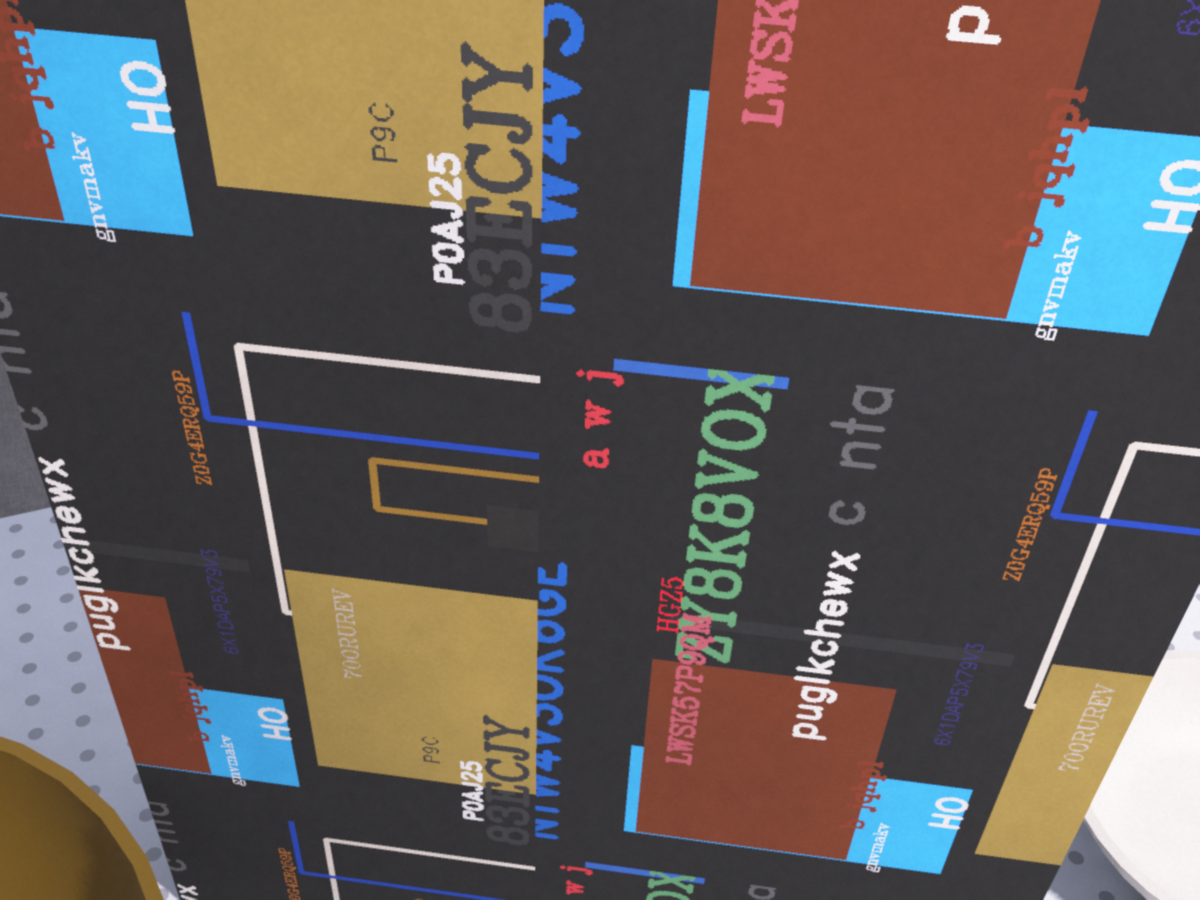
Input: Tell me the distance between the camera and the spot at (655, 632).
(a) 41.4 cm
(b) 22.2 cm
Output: b
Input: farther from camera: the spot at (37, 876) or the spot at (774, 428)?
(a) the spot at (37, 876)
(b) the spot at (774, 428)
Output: a
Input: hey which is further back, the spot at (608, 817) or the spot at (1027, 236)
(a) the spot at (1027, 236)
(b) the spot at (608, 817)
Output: b
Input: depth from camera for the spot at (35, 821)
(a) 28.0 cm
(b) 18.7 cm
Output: a
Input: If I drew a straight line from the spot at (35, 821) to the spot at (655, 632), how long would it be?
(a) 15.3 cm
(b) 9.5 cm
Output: a
